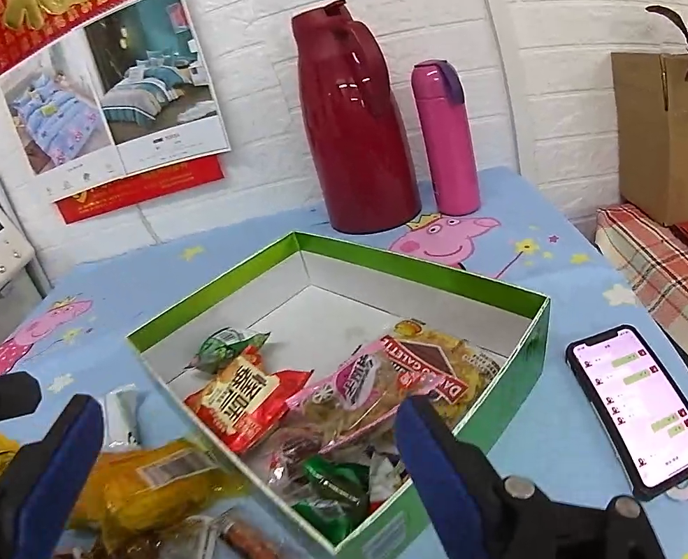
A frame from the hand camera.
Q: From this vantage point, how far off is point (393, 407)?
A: 237 mm.
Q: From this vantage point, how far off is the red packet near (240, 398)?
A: 297 mm.
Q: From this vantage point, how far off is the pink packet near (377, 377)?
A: 247 mm.
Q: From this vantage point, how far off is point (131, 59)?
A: 551 mm.
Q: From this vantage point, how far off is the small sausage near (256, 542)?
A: 211 mm.
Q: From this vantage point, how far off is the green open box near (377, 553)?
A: 189 mm.
